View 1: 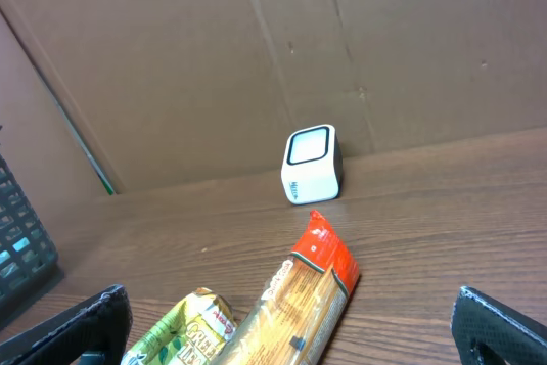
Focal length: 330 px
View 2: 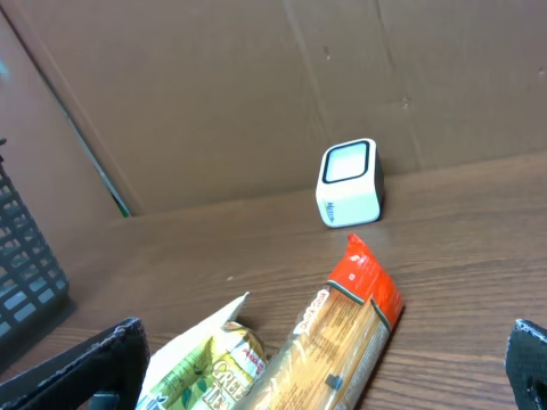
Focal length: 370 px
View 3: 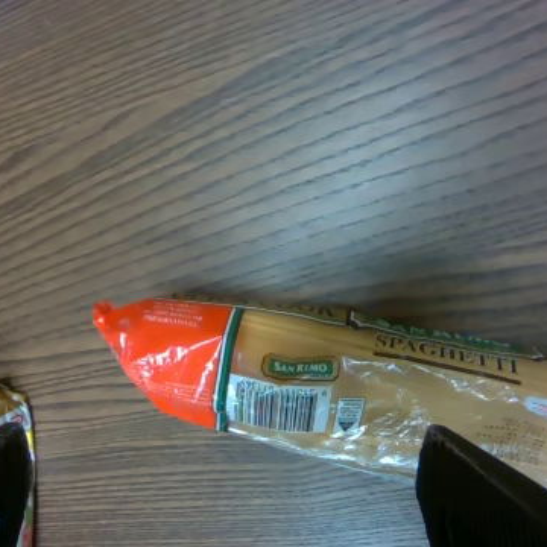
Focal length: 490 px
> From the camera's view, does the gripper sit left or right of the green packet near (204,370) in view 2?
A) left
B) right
B)
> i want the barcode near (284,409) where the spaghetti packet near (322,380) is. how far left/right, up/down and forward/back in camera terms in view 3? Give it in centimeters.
1.5 cm to the right / 1.4 cm up / 0.6 cm back
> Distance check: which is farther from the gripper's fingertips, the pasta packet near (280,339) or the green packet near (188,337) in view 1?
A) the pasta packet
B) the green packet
B)
